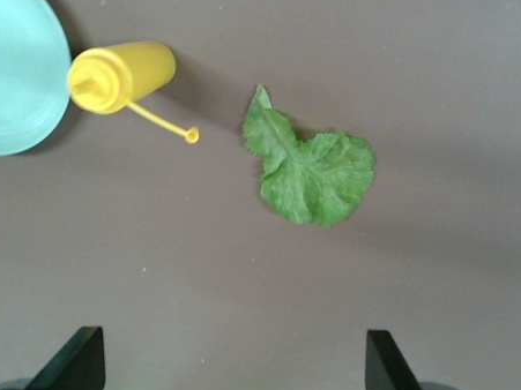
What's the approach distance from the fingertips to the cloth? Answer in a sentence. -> I can't see the cloth here.
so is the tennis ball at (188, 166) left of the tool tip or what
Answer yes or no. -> I don't see a tennis ball.
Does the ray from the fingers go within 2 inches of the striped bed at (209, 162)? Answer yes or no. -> This image doesn't seem to have a striped bed in it.
